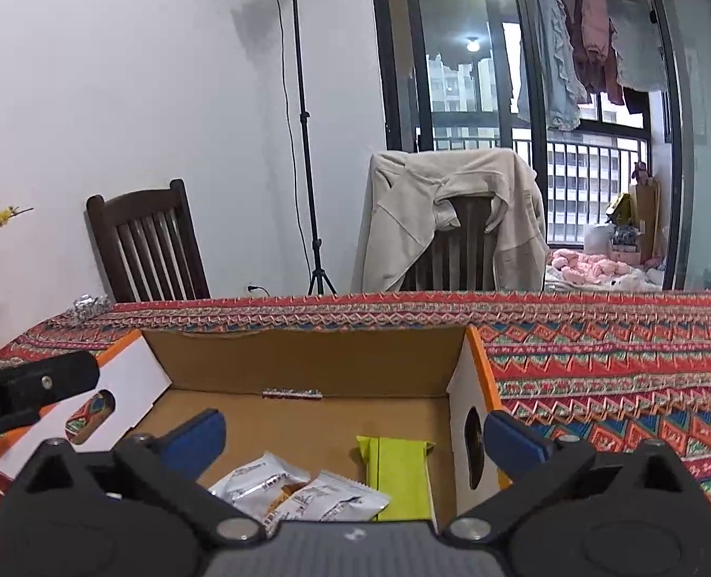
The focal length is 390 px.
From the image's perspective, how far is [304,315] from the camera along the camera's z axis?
55.6cm

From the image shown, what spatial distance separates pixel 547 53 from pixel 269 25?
1623 mm

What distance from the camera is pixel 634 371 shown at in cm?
33.4

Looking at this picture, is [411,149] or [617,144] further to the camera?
[617,144]

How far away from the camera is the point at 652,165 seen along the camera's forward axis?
2.909 metres

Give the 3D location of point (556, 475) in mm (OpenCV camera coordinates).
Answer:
(42, 38, 67)

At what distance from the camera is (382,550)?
49 millimetres

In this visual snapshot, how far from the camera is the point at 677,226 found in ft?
5.586

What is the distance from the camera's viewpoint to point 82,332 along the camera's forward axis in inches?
22.42

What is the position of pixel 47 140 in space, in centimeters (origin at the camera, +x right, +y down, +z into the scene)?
(-66.6, -34.0, 62.5)

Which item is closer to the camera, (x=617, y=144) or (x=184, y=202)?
(x=184, y=202)

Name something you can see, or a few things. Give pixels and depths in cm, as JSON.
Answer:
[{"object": "beige jacket", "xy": [451, 212], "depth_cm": 108.0}, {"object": "lamp stand", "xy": [307, 148], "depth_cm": 162.7}, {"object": "lime-green packet", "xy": [398, 473], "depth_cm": 22.6}]

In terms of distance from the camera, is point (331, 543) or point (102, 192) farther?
point (102, 192)

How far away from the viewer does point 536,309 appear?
1.679ft

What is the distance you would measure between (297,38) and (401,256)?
3.673 feet

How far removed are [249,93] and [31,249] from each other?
4.271 ft

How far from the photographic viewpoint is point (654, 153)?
9.275 feet

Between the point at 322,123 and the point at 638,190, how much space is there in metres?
3.060
